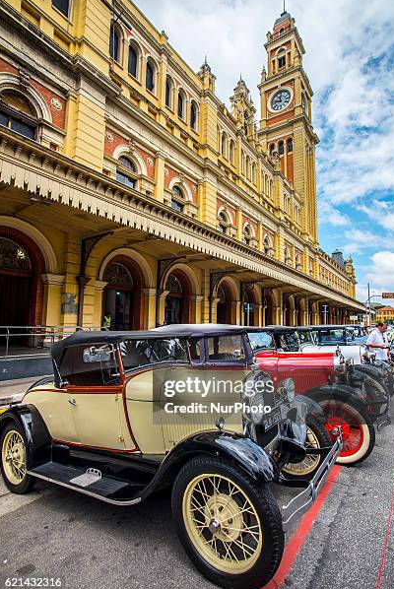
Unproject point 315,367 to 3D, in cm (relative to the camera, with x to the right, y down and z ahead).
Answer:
(183, 113, 485)

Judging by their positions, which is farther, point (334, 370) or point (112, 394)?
point (334, 370)

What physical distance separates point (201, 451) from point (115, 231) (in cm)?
864

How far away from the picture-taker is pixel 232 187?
19.9 m

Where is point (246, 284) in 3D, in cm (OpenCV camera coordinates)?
(311, -65, 1967)

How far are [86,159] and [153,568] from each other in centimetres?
1123

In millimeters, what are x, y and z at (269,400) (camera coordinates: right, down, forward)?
(673, 983, 2927)

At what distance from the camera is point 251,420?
262cm

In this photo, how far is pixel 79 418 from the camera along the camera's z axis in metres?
3.10

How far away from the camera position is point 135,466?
279cm

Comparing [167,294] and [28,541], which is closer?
[28,541]

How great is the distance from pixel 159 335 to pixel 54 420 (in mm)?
1608

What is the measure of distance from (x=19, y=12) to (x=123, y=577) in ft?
44.9

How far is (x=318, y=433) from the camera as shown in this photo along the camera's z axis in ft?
11.8

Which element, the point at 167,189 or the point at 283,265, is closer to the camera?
the point at 167,189

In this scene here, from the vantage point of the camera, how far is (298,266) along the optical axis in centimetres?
3267

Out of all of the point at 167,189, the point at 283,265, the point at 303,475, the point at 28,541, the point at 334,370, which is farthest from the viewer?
the point at 283,265

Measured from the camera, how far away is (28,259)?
995 centimetres

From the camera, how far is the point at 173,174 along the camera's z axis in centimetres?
1560

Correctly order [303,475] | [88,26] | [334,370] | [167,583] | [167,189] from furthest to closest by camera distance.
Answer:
[167,189] → [88,26] → [334,370] → [303,475] → [167,583]

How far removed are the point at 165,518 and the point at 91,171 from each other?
742cm

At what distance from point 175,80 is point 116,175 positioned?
7.92 meters

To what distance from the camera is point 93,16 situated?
454 inches
